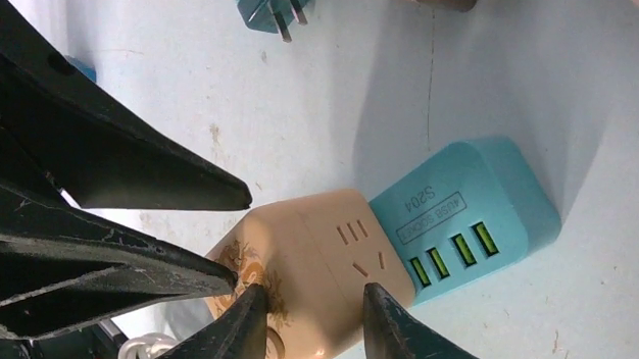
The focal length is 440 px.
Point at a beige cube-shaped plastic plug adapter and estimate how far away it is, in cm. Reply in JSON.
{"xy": [306, 247], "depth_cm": 15.2}
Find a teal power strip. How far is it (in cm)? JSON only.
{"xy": [465, 214], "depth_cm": 15.8}
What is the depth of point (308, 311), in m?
0.14
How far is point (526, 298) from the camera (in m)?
0.18
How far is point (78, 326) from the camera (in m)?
0.16
